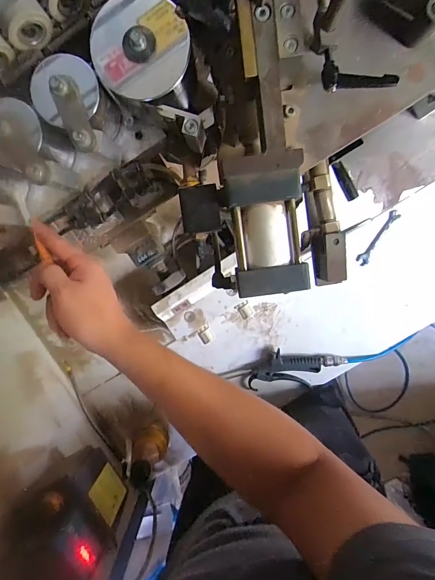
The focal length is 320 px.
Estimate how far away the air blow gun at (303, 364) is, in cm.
73.0
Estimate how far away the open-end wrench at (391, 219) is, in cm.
69.8
